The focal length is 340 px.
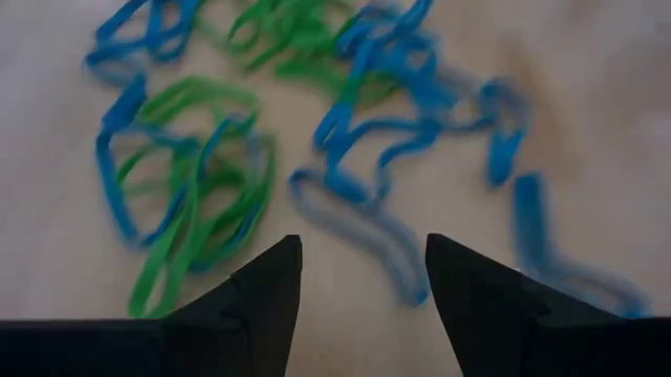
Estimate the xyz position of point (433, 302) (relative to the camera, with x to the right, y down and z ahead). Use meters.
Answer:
(0.039, 0.045, 0.138)

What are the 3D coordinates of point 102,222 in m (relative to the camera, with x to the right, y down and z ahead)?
(-0.107, 0.014, 0.153)

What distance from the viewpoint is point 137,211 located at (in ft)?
0.508

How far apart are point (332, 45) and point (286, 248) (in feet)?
0.493

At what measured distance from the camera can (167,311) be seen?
5.19 inches

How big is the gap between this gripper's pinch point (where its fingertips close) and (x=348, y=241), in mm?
41

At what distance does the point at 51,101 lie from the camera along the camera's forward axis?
187 millimetres

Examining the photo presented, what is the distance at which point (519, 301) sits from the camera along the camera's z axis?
65 mm

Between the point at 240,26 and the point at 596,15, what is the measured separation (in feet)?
0.797

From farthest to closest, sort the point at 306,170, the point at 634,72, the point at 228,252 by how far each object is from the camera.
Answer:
the point at 634,72
the point at 306,170
the point at 228,252

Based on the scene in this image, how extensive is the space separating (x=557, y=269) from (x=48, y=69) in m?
0.292

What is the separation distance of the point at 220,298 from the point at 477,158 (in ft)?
0.485

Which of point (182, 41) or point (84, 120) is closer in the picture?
point (84, 120)

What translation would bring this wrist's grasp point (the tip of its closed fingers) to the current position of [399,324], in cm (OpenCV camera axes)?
(1.5, 3.3, 2.4)

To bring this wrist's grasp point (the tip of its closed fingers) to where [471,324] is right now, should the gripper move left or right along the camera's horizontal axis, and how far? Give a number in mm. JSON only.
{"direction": "right", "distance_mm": 21}

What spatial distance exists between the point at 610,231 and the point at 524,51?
12.2cm

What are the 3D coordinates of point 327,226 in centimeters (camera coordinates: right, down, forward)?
(-0.5, 1.6, 15.4)

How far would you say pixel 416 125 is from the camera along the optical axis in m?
0.182

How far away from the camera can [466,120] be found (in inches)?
7.26

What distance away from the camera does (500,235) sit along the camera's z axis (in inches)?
6.01

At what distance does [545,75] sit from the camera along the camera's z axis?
203 millimetres

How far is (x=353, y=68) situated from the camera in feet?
0.642

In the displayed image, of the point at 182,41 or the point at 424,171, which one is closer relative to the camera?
the point at 424,171

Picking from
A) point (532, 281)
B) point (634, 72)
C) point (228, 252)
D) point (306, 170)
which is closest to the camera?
point (532, 281)

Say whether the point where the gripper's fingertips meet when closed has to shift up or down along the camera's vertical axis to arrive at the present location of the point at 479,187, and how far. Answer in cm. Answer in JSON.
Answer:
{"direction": "up", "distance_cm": 2.1}

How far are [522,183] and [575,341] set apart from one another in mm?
130

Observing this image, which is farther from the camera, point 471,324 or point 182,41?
point 182,41
